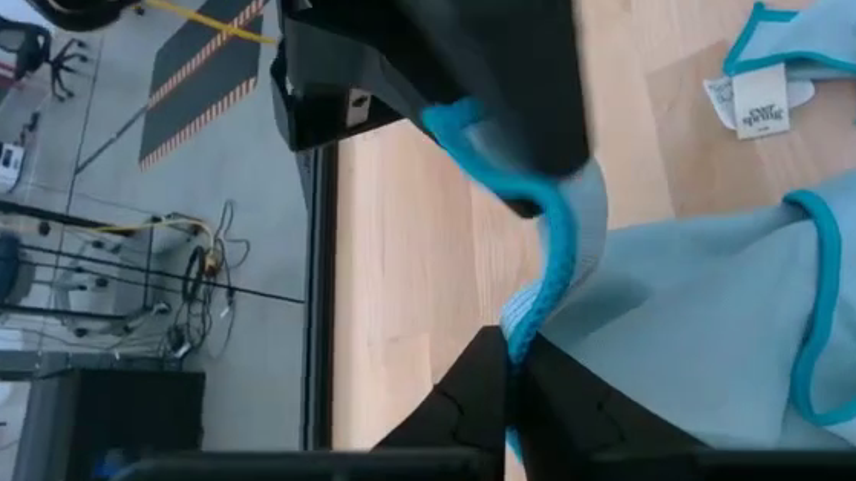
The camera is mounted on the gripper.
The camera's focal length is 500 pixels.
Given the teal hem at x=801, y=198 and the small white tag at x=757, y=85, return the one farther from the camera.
small white tag
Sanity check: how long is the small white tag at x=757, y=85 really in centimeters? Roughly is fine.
4
